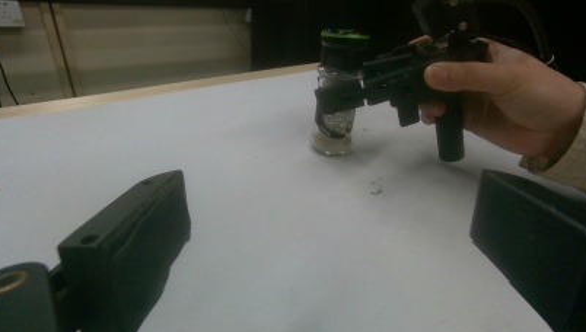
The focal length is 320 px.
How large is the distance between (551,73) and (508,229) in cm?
20.9

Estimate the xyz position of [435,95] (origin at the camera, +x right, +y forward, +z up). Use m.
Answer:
(0.114, 0.250, 0.057)

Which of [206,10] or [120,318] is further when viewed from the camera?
[206,10]

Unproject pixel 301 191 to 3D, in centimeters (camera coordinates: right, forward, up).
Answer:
(0.7, 25.3, -2.0)

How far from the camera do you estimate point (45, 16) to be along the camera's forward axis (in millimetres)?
1153

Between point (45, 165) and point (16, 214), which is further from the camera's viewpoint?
point (45, 165)

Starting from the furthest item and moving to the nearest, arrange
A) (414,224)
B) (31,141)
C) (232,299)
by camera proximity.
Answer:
(31,141)
(414,224)
(232,299)

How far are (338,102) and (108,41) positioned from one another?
56.04 inches

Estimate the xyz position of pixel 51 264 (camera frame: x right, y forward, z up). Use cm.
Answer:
(-13.1, 17.3, -5.3)

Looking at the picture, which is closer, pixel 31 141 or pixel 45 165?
pixel 45 165

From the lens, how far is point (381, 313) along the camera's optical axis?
16.4 centimetres

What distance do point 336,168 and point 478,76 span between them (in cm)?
13.3

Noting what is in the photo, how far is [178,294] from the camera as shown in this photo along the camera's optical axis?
0.164 m

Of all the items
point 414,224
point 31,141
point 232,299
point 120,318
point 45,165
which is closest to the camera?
point 120,318

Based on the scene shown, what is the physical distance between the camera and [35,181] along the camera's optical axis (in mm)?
235

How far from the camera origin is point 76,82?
1.322 meters

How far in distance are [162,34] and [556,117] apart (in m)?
1.592

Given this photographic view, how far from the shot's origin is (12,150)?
0.269 m

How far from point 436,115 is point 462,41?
64 mm

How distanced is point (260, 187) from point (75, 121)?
22.1 cm

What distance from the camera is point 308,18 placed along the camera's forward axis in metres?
1.331

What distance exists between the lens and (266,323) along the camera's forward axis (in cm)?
15.4

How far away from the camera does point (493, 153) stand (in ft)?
1.140
